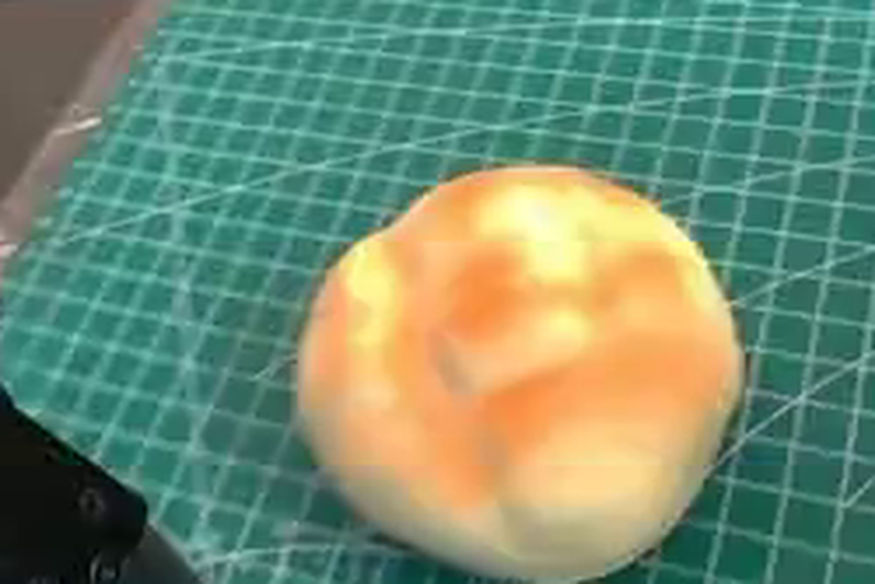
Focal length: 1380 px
### What's the z-distance of the round bun from the camera?
It's 8.8 inches away.

### the round bun, width
Probably around 2.9 inches.

